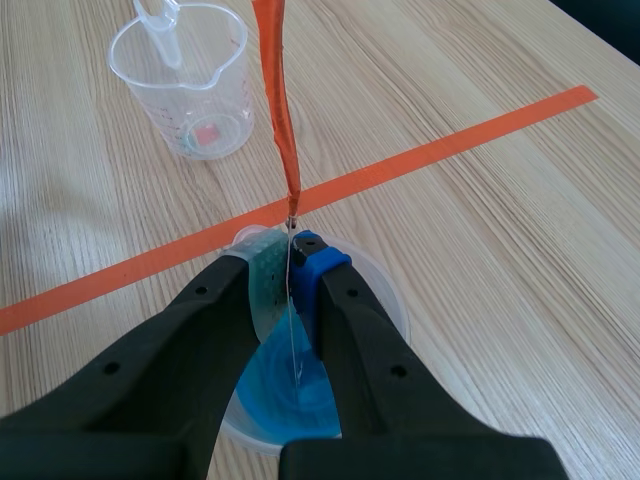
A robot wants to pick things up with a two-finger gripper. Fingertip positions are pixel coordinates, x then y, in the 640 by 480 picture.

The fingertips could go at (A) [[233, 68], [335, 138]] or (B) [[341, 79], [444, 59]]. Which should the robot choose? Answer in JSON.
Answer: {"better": "A", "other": "misses"}

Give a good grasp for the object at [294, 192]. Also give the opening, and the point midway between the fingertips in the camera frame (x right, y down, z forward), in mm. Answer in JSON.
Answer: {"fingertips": [[222, 104], [331, 83]], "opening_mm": 41, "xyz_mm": [-18, -53, 144]}

